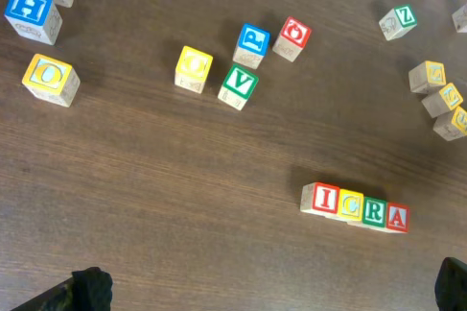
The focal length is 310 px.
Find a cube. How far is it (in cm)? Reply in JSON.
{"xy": [51, 81], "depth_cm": 26.7}
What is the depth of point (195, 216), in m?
0.31
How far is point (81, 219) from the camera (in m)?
0.28
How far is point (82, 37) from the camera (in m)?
0.31
